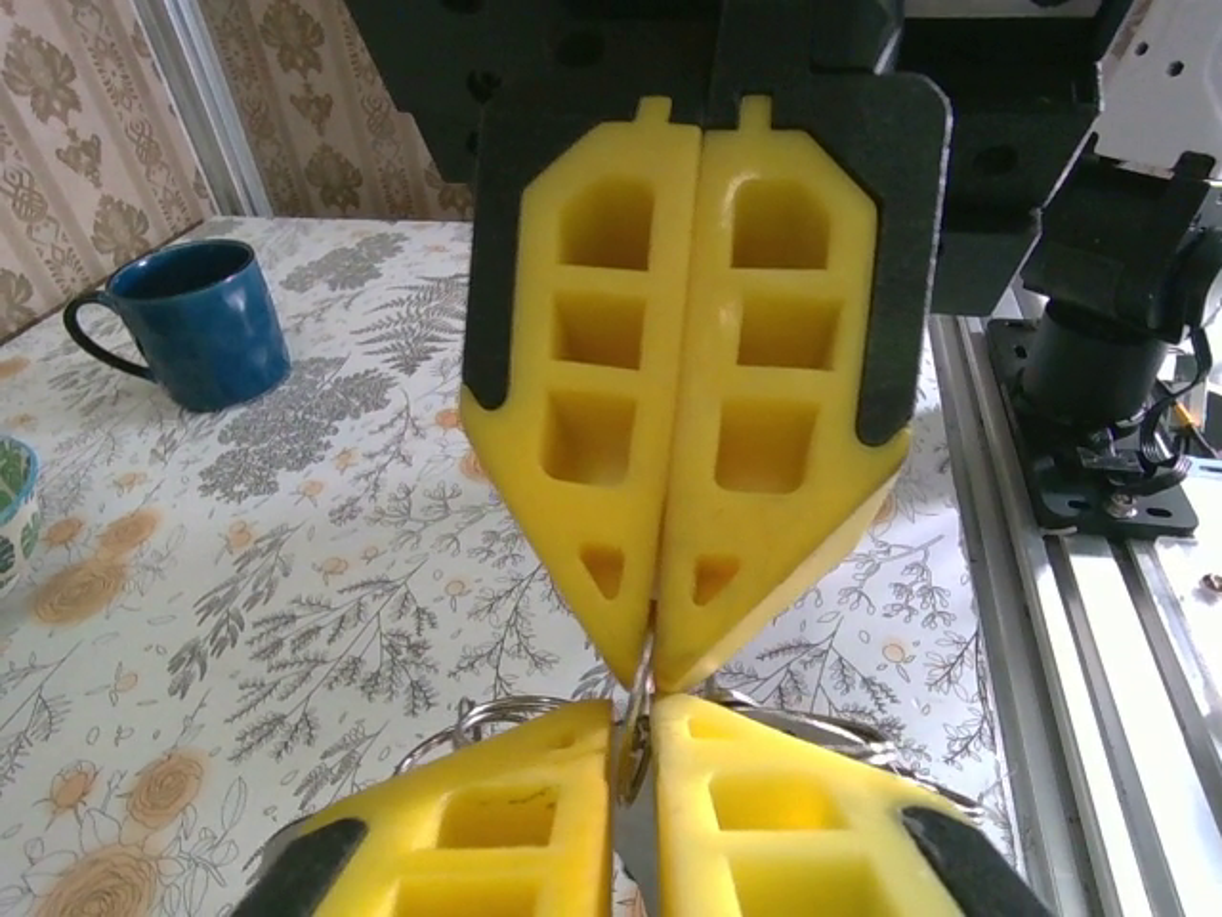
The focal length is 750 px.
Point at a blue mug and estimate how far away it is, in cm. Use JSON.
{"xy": [193, 300], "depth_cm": 43.9}
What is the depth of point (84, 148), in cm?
65.6
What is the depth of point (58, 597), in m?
0.37
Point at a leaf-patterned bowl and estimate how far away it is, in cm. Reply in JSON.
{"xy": [20, 459], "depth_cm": 37.7}
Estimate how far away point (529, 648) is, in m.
0.33
